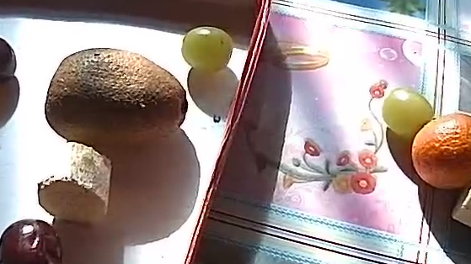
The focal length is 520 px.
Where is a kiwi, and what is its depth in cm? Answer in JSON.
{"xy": [106, 95], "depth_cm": 21.1}
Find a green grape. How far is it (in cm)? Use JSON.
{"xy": [205, 45], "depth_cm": 25.4}
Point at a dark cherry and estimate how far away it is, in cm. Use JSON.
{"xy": [31, 246], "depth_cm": 18.3}
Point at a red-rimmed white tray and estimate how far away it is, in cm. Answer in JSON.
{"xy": [55, 0], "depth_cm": 30.3}
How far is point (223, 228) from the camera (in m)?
0.219
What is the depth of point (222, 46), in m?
0.255
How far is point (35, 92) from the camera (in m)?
0.260
